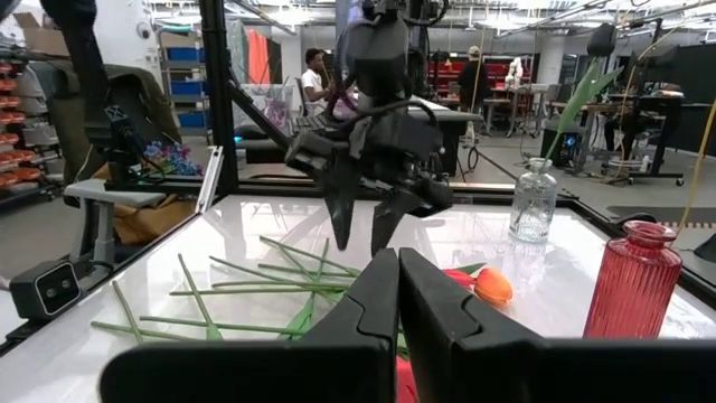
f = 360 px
Tell me the distance from the viewpoint to the spot at pixel 199,327. Reply in plain English. Looking through the camera, the spot at pixel 199,327 is about 37 centimeters away.
How far into the scene is the spot at pixel 253,235, counting from the camera? Reply in plain English. The depth of the spot at pixel 253,235 is 59 centimeters.
Can you estimate how far the spot at pixel 549,20 is from the spot at pixel 511,114? Reply in plain English. The spot at pixel 511,114 and the spot at pixel 549,20 are 118 centimeters apart.
How far is the spot at pixel 653,203 located from the spot at pixel 57,128? Reply in plain English. The Euclidean distance from the spot at pixel 653,203 to the spot at pixel 57,128 measures 455 centimeters.
Estimate depth: the spot at pixel 465,67. Reply in plain English. In this image, the depth of the spot at pixel 465,67 is roughly 439 centimeters.
Need to know if the spot at pixel 653,203 is further from the camera than the spot at pixel 57,128. Write 1 for yes and 0 for no. 1
How long would a straight line from the spot at pixel 199,327 to the spot at pixel 465,67 be? Reply in plain English. The distance from the spot at pixel 199,327 to the spot at pixel 465,67 is 461 centimeters.
Depth of the spot at pixel 549,20 from the viewer? Reply in plain English. The spot at pixel 549,20 has a depth from the camera of 440 centimeters.
